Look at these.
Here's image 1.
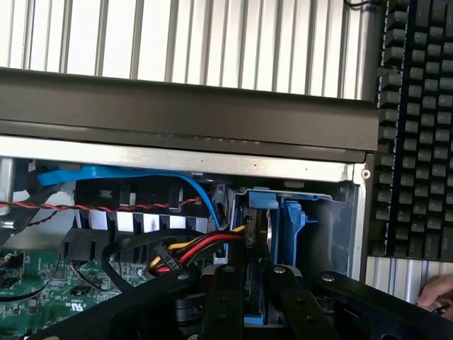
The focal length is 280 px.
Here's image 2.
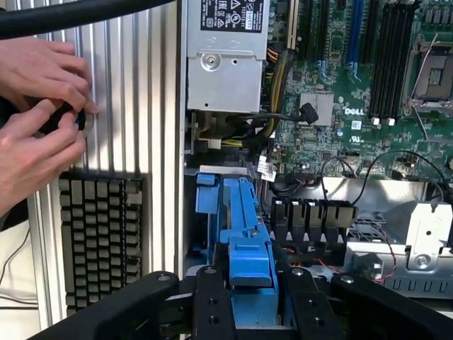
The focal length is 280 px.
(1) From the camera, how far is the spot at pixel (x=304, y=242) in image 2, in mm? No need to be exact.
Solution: 332 millimetres
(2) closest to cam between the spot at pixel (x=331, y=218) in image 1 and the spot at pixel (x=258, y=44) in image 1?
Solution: The spot at pixel (x=331, y=218) in image 1
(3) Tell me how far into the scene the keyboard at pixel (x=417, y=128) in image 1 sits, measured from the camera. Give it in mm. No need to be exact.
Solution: 299 millimetres
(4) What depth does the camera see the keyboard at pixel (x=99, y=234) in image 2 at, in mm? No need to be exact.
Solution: 420 millimetres
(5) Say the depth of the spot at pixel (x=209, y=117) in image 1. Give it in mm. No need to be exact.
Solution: 146 millimetres
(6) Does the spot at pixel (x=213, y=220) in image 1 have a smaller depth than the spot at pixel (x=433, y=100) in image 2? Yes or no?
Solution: Yes
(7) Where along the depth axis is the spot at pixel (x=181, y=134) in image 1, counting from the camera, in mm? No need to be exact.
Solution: 145 millimetres
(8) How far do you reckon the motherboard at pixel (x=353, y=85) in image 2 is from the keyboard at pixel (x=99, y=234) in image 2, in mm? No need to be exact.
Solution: 424 millimetres
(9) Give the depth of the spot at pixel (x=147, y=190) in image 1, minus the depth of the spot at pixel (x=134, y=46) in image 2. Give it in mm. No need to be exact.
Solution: -184 millimetres
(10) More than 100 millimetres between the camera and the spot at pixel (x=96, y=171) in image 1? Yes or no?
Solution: Yes
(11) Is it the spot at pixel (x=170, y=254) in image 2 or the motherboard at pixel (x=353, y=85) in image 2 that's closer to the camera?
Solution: The motherboard at pixel (x=353, y=85) in image 2
